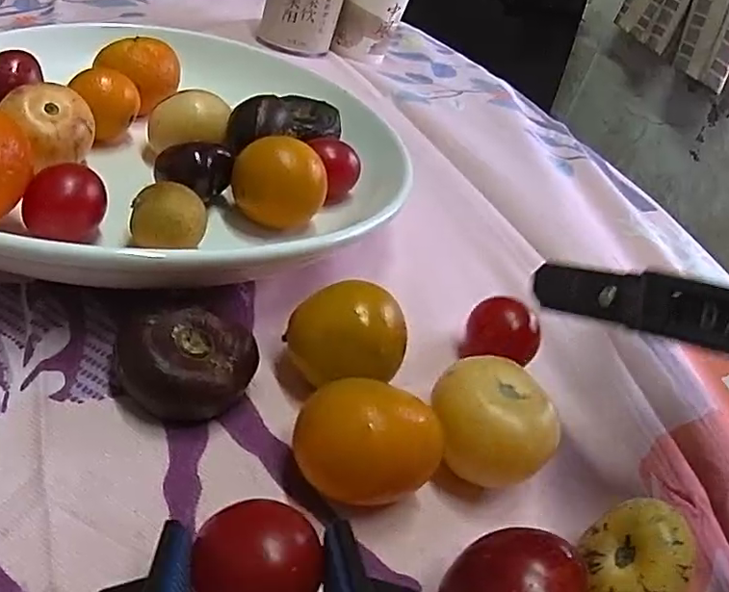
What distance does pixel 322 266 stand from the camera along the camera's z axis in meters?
0.244

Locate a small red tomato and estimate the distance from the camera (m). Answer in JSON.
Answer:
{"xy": [259, 563], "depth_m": 0.104}

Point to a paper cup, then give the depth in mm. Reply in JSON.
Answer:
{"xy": [377, 14], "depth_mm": 506}

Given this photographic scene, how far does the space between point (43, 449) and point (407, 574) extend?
0.106 meters

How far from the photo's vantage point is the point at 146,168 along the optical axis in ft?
0.822

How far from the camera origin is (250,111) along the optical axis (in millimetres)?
243

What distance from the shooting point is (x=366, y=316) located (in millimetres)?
179

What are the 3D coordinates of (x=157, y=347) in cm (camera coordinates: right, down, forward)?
(-5.7, 1.4, 15.6)

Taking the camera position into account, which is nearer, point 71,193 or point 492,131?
point 71,193

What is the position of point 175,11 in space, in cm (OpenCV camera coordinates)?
(-16.5, -28.0, 50.2)

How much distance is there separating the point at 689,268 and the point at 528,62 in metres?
1.285

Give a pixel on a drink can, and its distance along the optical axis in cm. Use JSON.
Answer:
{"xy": [304, 0], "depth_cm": 46.2}

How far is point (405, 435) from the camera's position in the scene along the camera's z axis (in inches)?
5.87

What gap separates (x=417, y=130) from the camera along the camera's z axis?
41.9cm

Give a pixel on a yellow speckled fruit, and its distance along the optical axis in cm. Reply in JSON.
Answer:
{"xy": [639, 565], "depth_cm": 13.8}

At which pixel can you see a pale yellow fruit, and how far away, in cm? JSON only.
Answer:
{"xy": [497, 419], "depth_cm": 16.5}

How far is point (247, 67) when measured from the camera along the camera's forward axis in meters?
0.343

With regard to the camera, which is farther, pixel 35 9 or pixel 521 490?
pixel 35 9

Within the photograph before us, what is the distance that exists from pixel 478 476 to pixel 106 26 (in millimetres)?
333

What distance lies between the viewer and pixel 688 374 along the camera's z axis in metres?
0.287

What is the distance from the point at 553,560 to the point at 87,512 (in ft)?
0.384

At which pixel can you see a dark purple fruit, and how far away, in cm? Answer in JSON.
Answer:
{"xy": [187, 361], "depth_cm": 15.7}
